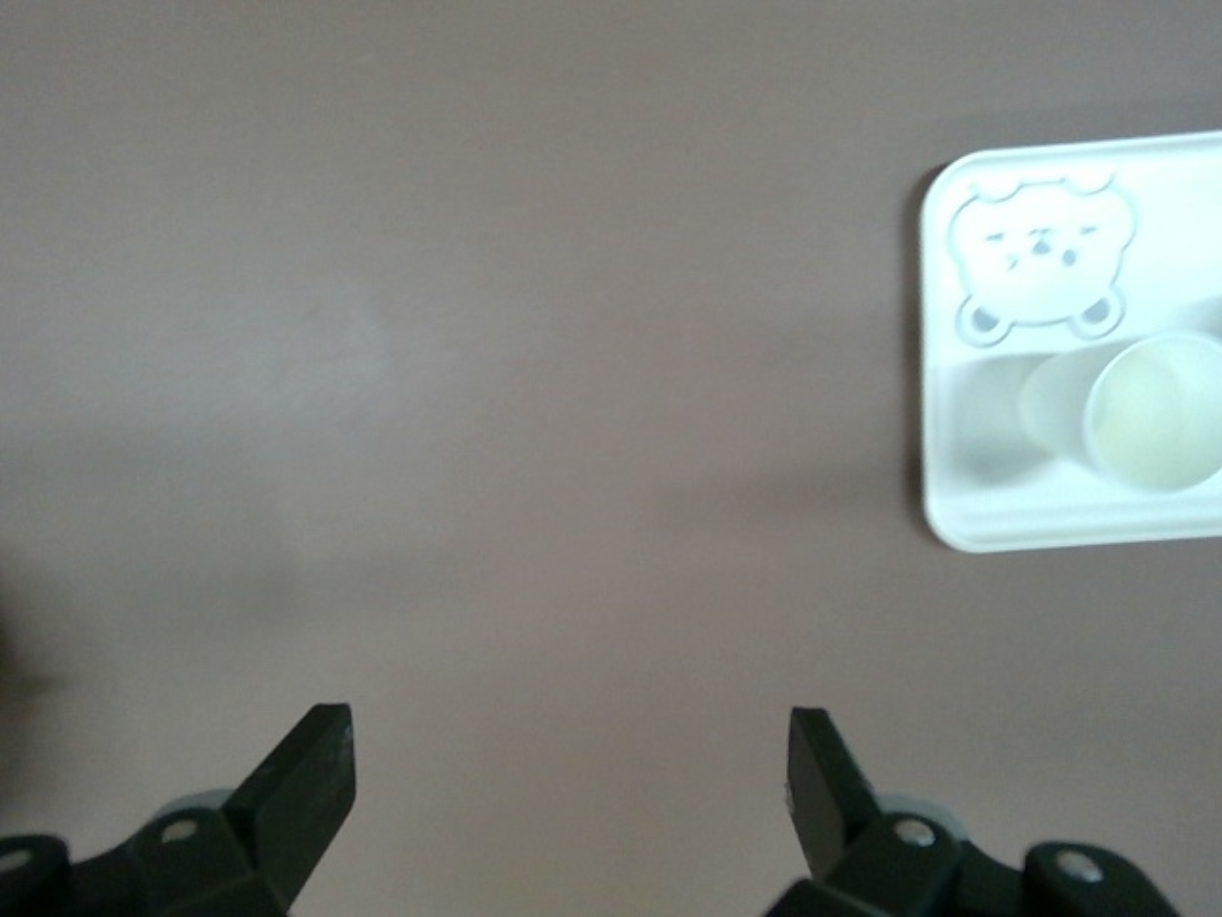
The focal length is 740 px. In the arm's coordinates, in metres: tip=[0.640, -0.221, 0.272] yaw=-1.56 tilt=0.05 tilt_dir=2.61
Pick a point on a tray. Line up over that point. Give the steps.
Tray: pixel (993, 507)
Spot straight below the gripper: (611, 511)
Error right in the picture ≈ 0.225 m
Error up in the picture ≈ -0.001 m
Picture right, in the arm's axes = (cos(yaw), sin(yaw)) = (cos(-1.56), sin(-1.56)) = (0.011, -1.000)
Picture up, in the arm's axes = (-sin(yaw), cos(yaw)) = (1.000, 0.011)
Move = error right * picture right + error up * picture up = 0.225 * (0.011, -1.000) + (-0.001) * (1.000, 0.011) = (0.001, -0.225) m
Target = tip + move = (0.640, -0.221) + (0.001, -0.225) = (0.641, -0.446) m
Distance to move = sqrt(0.001^2 + (-0.225)^2) = 0.225 m
Lined up already (within 0.02 m)? 0.225 >= 0.02, so no
